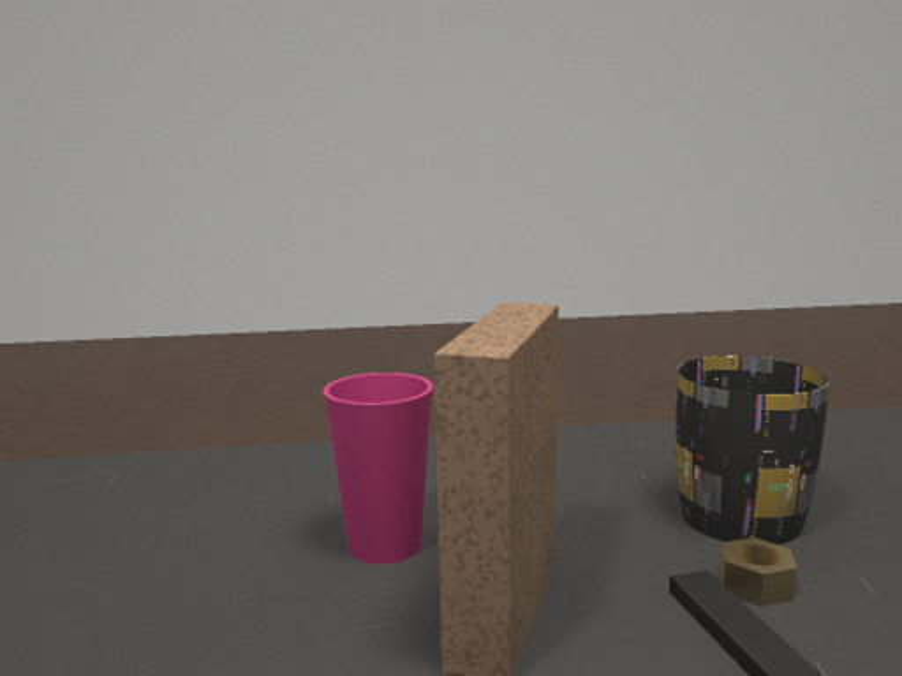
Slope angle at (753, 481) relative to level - 86 degrees
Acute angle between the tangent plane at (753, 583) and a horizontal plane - 90 degrees
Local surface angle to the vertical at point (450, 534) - 0 degrees
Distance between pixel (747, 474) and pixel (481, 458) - 222 mm
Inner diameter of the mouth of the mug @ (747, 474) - 93 mm
